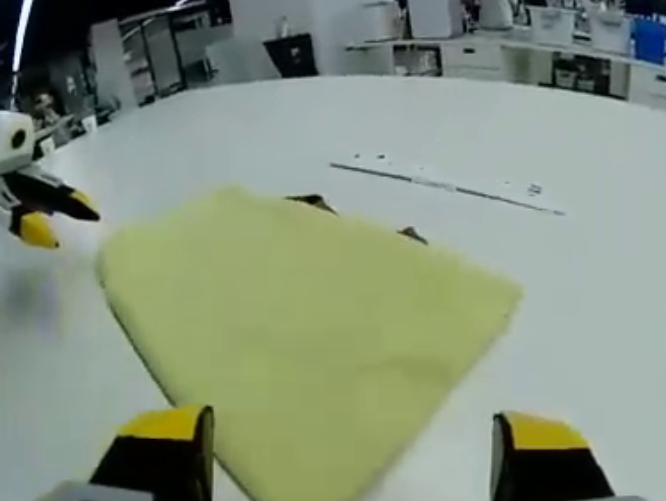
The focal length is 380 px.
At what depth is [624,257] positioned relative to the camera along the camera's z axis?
0.247 metres

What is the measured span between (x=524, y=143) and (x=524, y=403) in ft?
1.352

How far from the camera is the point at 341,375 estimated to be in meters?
0.208

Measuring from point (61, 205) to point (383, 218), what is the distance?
36.7cm

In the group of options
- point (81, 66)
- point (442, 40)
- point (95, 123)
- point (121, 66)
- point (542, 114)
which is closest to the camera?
point (542, 114)

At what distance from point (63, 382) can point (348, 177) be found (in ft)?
1.238

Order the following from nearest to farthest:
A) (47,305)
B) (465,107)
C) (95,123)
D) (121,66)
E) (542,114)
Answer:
(47,305)
(542,114)
(465,107)
(95,123)
(121,66)

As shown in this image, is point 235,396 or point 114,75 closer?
point 235,396

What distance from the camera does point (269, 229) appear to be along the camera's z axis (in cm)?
36.6

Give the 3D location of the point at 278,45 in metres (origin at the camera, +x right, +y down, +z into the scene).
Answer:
(-0.401, -1.463, 2.385)

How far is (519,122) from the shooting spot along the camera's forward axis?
55.1 centimetres

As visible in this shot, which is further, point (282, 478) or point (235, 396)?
point (235, 396)

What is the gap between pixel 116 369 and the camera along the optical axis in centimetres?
23.6

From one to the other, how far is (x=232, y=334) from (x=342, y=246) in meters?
0.120

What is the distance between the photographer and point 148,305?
293 millimetres

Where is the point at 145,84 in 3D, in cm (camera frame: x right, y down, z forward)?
(-300.9, -258.9, 499.5)

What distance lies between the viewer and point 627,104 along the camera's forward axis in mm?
603

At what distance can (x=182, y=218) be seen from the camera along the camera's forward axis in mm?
424

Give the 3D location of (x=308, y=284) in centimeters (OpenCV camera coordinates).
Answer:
(-1.8, 2.6, 28.6)

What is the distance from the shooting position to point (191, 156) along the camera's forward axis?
2.143 ft

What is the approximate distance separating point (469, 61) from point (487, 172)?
1986 mm

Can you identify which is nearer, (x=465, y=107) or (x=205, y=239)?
(x=205, y=239)

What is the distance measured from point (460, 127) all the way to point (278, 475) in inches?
21.47
